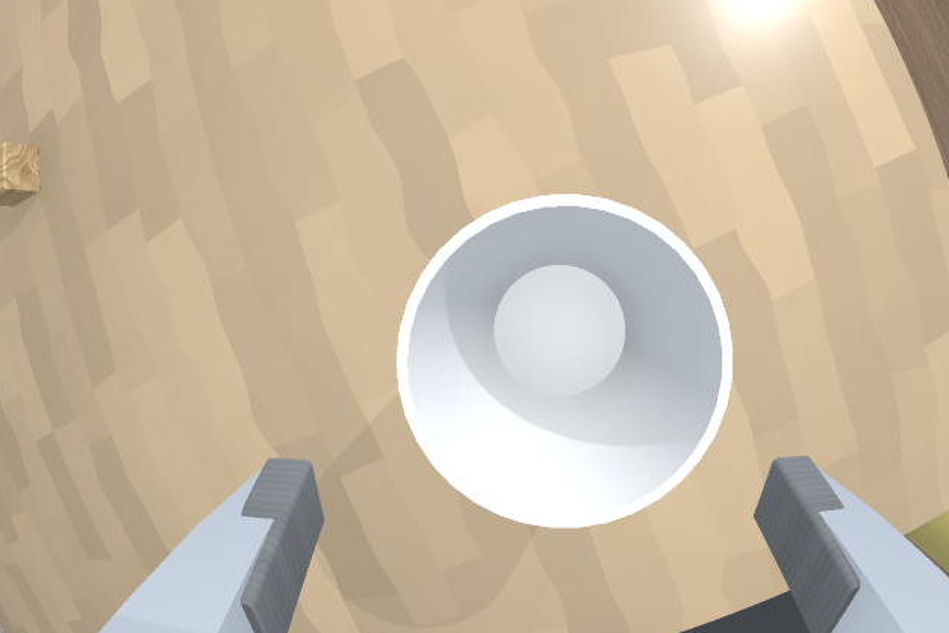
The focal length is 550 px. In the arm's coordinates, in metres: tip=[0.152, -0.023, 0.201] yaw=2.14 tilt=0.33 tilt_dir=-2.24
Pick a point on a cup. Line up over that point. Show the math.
Cup: at (565, 361)
Where the gripper would land: (550, 355)
Offset right in the image ≈ 0.006 m
Offset up in the image ≈ -0.003 m
Image right, in the arm's axes = (cos(yaw), sin(yaw)) = (cos(2.14), sin(2.14)) = (-0.539, 0.842)
Image up, in the arm's axes = (-sin(yaw), cos(yaw)) = (-0.842, -0.539)
Move = offset right * image right + offset up * image up = 0.006 * (-0.539, 0.842) + (-0.003) * (-0.842, -0.539) = (-0.001, 0.007) m
New position = tip + move = (0.152, -0.023) + (-0.001, 0.007) = (0.151, -0.016) m
Length of the move = sqrt((-0.001)^2 + 0.007^2) = 0.007 m
Lined up before the move (within 0.02 m)? 0.007 < 0.02, so yes
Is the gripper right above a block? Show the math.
Block: at (9, 174)
Where the gripper would land: (550, 355)
Offset right in the image ≈ -0.314 m
Offset up in the image ≈ 0.108 m
Image right, in the arm's axes = (cos(yaw), sin(yaw)) = (cos(2.14), sin(2.14)) = (-0.539, 0.842)
Image up, in the arm's axes = (-sin(yaw), cos(yaw)) = (-0.842, -0.539)
Move = offset right * image right + offset up * image up = -0.314 * (-0.539, 0.842) + 0.108 * (-0.842, -0.539) = (0.078, -0.323) m
New position = tip + move = (0.152, -0.023) + (0.078, -0.323) = (0.230, -0.346) m
Length of the move = sqrt(0.078^2 + (-0.323)^2) = 0.332 m
Lined up (within 0.02 m)? 0.332 >= 0.02, so no
